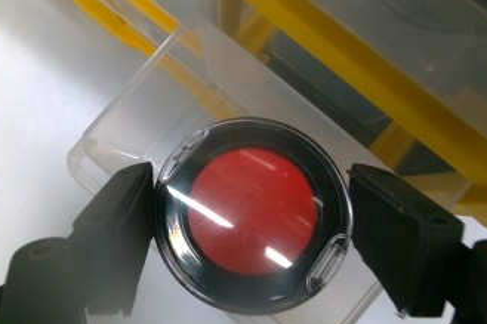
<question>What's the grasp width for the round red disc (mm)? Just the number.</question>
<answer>35</answer>
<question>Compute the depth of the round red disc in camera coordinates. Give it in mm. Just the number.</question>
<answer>88</answer>
